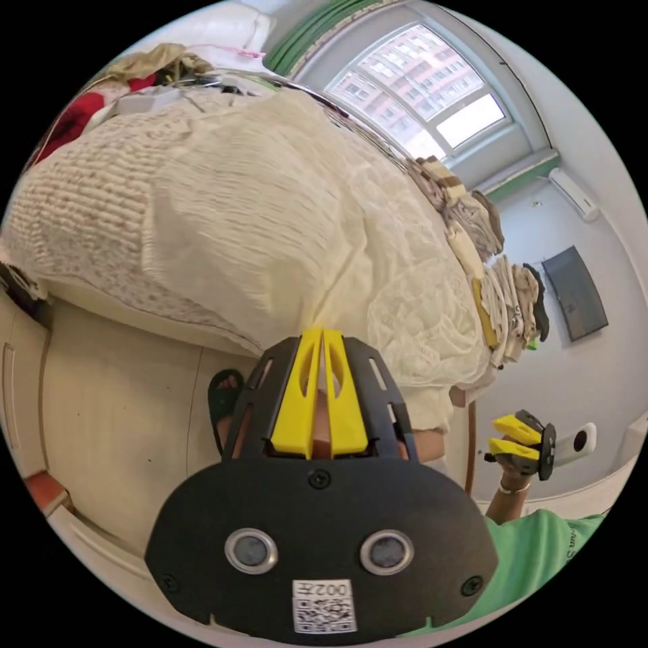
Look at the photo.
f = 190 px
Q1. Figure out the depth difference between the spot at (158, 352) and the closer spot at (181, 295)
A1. About 32.5 centimetres.

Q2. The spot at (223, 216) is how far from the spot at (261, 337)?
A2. I get 11.2 centimetres.

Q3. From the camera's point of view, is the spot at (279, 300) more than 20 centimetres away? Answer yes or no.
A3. no

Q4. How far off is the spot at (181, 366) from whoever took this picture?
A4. That's 53.7 centimetres.

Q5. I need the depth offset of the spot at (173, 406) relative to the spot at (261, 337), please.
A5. 30.8 centimetres more distance.

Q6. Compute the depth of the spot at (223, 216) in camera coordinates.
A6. 11.0 centimetres, roughly.

